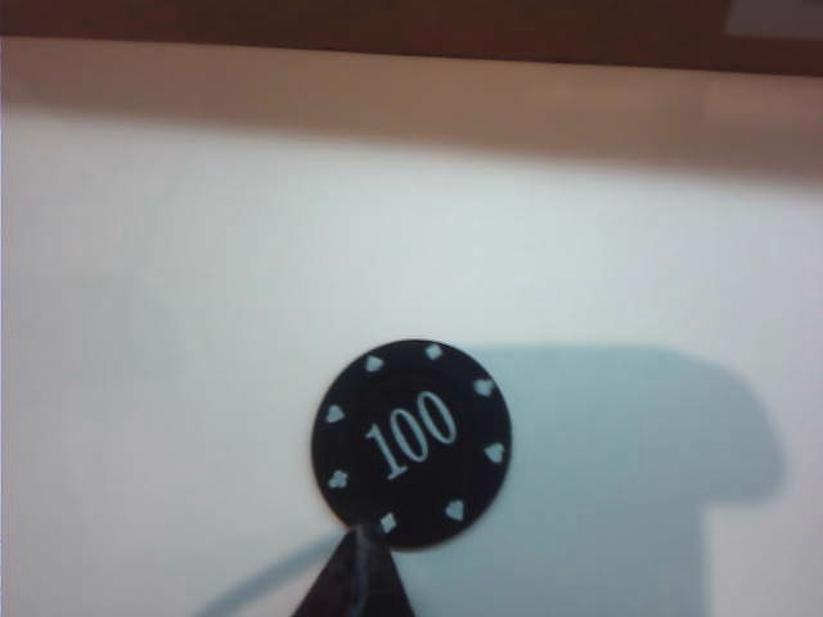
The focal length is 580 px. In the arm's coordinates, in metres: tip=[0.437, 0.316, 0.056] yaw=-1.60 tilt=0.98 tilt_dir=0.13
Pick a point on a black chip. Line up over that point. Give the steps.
Black chip: pixel (413, 436)
Going straight down, the gripper lands at: (385, 537)
Error right in the image ≈ 0.005 m
Error up in the image ≈ 0.017 m
Image right, in the arm's axes = (cos(yaw), sin(yaw)) = (cos(-1.60), sin(-1.60)) = (-0.029, -1.000)
Image up, in the arm's axes = (-sin(yaw), cos(yaw)) = (1.000, -0.029)
Move = error right * image right + error up * image up = 0.005 * (-0.029, -1.000) + 0.017 * (1.000, -0.029) = (0.017, -0.005) m
Target = tip + move = (0.437, 0.316) + (0.017, -0.005) = (0.454, 0.311) m
Length of the move = sqrt(0.017^2 + (-0.005)^2) = 0.018 m
Lined up already (within 0.02 m)? 0.018 < 0.02, so yes
